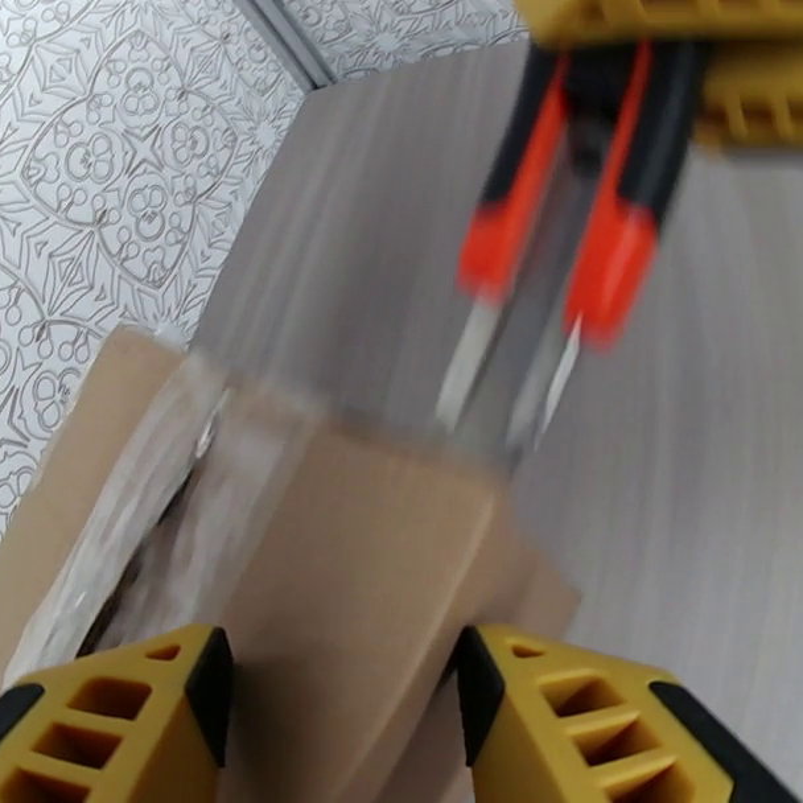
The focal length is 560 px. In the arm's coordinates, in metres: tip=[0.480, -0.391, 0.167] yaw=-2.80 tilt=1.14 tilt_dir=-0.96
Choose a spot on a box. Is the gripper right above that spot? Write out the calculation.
Box: at (345, 547)
Where the gripper would land: (351, 656)
Gap right in the image ≈ 0.004 m
Gap up in the image ≈ 0.019 m
Image right, in the arm's axes = (cos(yaw), sin(yaw)) = (cos(-2.80), sin(-2.80)) = (-0.942, -0.335)
Image up, in the arm's axes = (-sin(yaw), cos(yaw)) = (0.335, -0.942)
Move = gap right × image right + gap up × image up = 0.004 × (-0.942, -0.335) + 0.019 × (0.335, -0.942) = (0.003, -0.019) m
Target = tip + move = (0.480, -0.391) + (0.003, -0.019) = (0.483, -0.410) m
Distance to move = √(0.003² + (-0.019)²) = 0.019 m
Lined up (within 0.02 m)? 0.019 < 0.02, so yes
